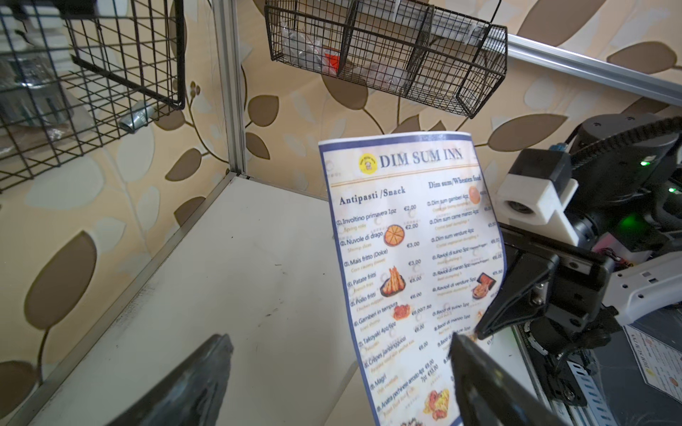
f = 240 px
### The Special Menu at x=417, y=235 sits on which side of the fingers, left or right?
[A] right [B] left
A

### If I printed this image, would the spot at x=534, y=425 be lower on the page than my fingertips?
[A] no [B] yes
B

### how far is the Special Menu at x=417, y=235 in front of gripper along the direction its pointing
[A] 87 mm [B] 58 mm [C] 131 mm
A

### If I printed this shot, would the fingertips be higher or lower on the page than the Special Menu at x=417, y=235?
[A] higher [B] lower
B

